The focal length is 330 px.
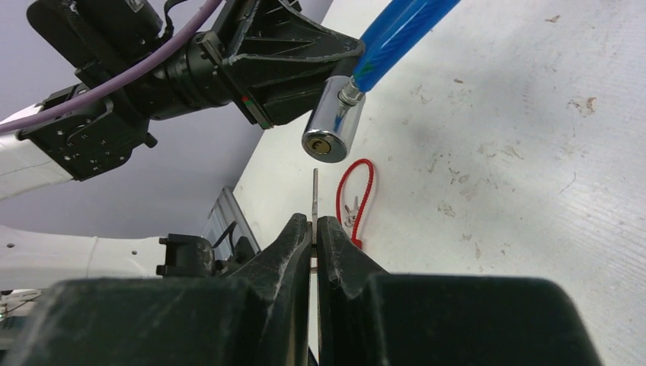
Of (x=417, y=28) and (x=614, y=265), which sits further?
(x=614, y=265)

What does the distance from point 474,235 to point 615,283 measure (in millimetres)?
97

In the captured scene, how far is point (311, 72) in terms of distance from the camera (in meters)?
0.20

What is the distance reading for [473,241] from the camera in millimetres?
284

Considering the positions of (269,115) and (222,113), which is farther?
(222,113)

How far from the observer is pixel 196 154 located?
0.70 m

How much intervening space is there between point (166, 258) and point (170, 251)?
0.01 meters

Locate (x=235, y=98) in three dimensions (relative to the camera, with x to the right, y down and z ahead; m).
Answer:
(-0.059, -0.058, 0.229)

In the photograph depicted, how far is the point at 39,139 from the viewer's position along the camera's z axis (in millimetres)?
262

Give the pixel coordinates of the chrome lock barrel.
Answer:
(333, 128)

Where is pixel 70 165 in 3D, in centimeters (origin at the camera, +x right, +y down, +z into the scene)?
(-21.7, -1.5, 28.3)

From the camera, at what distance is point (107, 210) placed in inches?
26.32

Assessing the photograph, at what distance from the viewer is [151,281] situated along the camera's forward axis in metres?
0.03

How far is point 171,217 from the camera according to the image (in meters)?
0.74

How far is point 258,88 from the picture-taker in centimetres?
22.0

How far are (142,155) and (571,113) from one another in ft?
2.23

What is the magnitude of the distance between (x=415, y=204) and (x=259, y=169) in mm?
387

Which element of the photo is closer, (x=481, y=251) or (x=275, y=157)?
(x=481, y=251)
